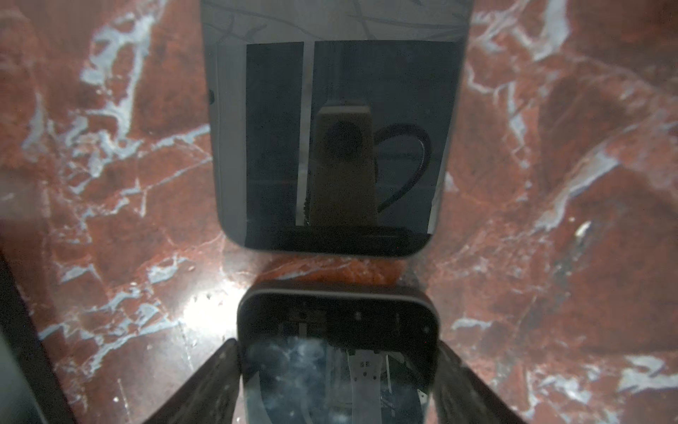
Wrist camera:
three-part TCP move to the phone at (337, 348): Right 0.1 inches, up 0.4 inches and back 0.3 inches
